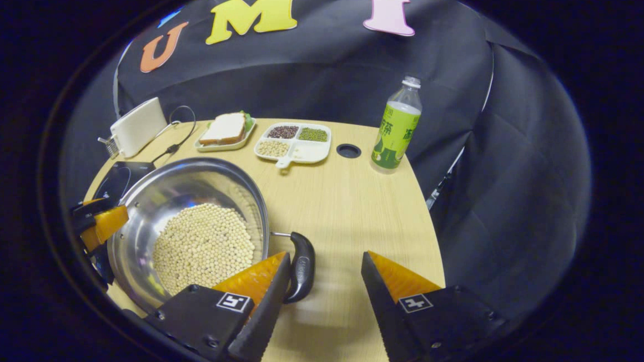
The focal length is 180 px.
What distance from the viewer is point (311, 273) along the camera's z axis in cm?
13.7

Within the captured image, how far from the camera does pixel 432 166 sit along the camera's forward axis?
0.719m

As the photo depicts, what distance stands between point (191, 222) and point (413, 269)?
0.352 m

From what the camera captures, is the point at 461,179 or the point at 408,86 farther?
the point at 461,179

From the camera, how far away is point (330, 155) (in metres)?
0.388

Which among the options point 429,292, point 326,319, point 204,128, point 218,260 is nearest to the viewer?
point 429,292

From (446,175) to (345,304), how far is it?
0.897m

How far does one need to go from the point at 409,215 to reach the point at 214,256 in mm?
315

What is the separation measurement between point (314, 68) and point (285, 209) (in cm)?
51.2

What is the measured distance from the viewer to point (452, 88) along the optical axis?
1.447 feet

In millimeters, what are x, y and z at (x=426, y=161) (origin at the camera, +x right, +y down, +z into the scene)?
(466, -106, 702)

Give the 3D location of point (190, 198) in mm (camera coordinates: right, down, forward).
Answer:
(-227, 31, 247)

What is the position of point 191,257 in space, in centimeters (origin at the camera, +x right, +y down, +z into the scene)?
(-18.8, 12.2, 18.3)

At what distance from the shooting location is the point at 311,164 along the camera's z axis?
36.3 cm

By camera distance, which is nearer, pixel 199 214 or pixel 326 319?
pixel 326 319

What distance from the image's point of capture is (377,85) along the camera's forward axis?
1.661ft

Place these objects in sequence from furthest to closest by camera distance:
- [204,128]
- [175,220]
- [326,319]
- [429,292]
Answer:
[204,128] → [175,220] → [326,319] → [429,292]

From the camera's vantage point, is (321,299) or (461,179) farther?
(461,179)

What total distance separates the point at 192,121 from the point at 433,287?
31.35 inches

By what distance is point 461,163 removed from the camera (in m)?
0.639

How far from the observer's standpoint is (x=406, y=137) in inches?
11.24

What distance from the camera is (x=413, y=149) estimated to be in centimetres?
66.8

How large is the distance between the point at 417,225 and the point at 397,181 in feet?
0.371
